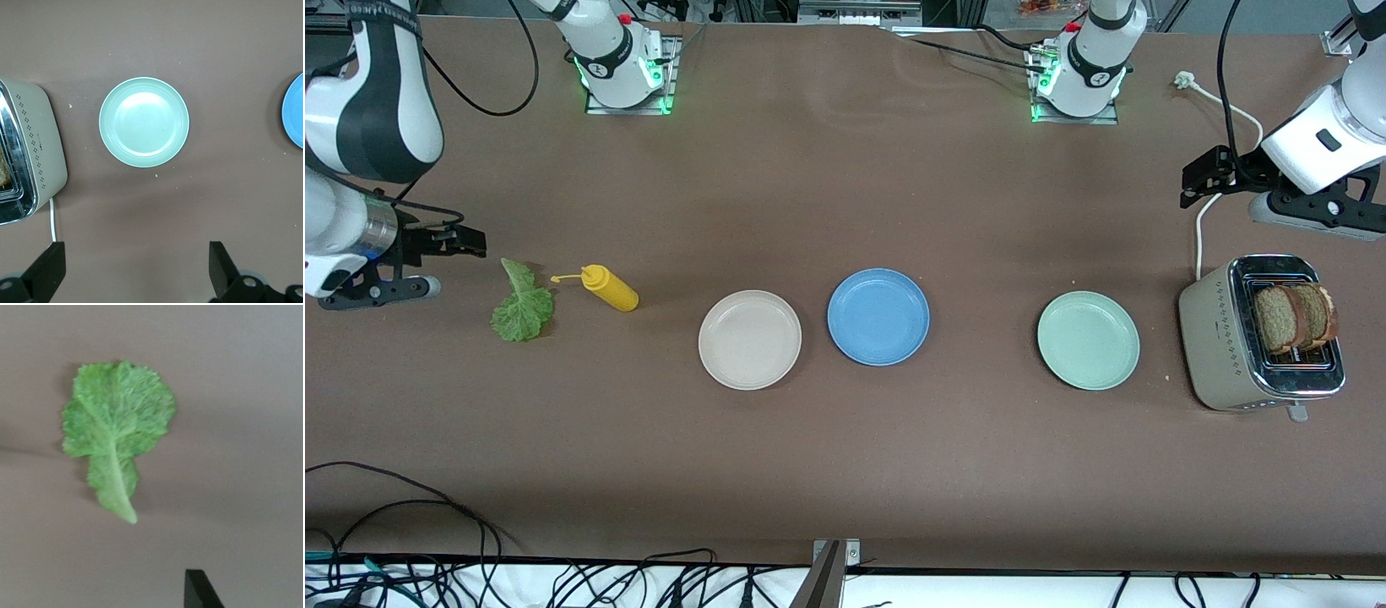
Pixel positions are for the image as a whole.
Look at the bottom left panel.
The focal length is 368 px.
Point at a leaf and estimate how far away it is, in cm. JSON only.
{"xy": [117, 421], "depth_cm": 37.9}
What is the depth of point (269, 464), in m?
0.43
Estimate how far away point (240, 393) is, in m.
0.40
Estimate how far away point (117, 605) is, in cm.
49.2
